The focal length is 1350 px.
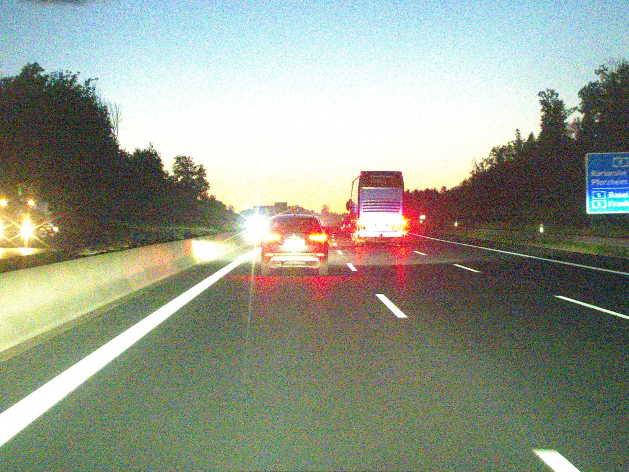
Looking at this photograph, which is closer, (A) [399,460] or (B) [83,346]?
(A) [399,460]

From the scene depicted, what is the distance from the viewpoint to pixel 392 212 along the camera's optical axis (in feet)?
234

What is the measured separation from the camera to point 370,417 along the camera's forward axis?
1055cm

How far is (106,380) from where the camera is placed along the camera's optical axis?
12696 millimetres

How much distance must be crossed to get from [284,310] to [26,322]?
6911mm

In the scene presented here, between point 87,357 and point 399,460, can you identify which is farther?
point 87,357

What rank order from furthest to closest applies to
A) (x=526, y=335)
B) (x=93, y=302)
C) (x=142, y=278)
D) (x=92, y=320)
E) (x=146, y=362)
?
1. (x=142, y=278)
2. (x=93, y=302)
3. (x=92, y=320)
4. (x=526, y=335)
5. (x=146, y=362)

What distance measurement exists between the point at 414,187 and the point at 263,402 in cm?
6031

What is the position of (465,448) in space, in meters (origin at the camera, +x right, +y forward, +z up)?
(1.03, 9.23, -1.44)

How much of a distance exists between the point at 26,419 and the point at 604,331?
416 inches

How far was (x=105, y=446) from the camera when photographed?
9.08m

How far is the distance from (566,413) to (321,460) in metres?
2.97

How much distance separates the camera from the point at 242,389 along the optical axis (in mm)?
12022

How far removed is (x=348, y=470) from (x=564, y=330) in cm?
1119

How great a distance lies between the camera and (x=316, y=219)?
33233 mm

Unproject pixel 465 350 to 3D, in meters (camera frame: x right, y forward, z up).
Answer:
(1.77, 15.89, -1.34)

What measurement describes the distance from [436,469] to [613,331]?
11.0 m

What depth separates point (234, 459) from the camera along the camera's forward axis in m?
8.68

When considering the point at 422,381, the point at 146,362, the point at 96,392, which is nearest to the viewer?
the point at 96,392

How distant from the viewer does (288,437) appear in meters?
9.52

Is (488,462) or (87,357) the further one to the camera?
(87,357)

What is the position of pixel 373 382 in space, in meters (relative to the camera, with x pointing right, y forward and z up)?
(0.56, 12.62, -1.36)

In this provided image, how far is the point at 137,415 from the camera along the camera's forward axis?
1035 centimetres
